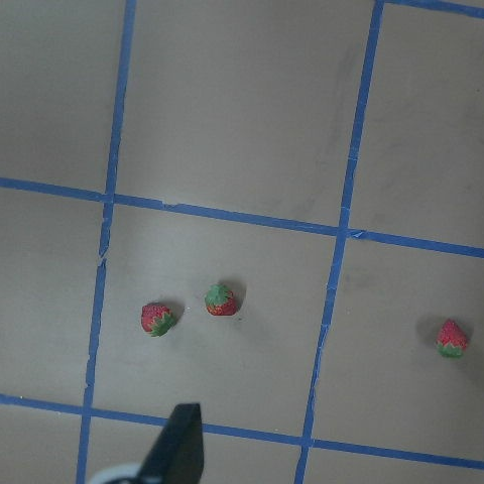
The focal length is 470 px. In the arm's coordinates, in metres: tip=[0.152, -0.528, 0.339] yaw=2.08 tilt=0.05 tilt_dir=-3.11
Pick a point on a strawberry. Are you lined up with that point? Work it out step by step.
Strawberry: pixel (220, 301)
Going straight down, the gripper lands at: (314, 278)
Gap right in the picture ≈ -0.094 m
Gap up in the picture ≈ -0.017 m
Picture right, in the arm's axes = (cos(yaw), sin(yaw)) = (cos(2.08), sin(2.08)) = (-0.487, 0.873)
Picture up, in the arm's axes = (-sin(yaw), cos(yaw)) = (-0.873, -0.487)
Move = gap right · picture right + gap up · picture up = -0.094 · (-0.487, 0.873) + (-0.017) · (-0.873, -0.487) = (0.061, -0.074) m
Goal = tip + move = (0.152, -0.528) + (0.061, -0.074) = (0.213, -0.602) m
Distance to move = √(0.061² + (-0.074)²) = 0.096 m
Lined up (within 0.02 m)? 0.096 ≥ 0.02, so no
